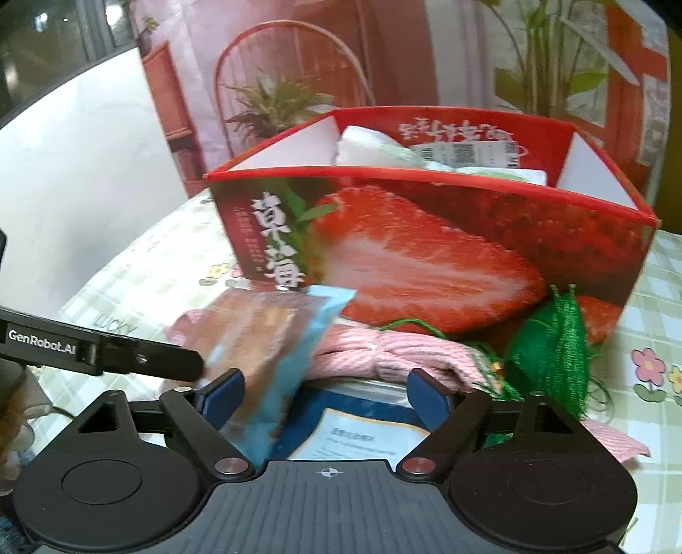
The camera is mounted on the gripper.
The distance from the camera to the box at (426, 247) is 179 mm.
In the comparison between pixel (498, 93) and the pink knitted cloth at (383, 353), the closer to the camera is the pink knitted cloth at (383, 353).
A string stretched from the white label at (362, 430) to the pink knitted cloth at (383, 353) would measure 49 mm.
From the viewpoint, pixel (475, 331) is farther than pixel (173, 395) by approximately 116 mm.
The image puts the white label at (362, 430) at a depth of 171 mm.
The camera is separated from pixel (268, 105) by 572 mm.
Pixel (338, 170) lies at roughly 175 mm from the camera.
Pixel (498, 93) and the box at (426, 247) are 408 mm apart.
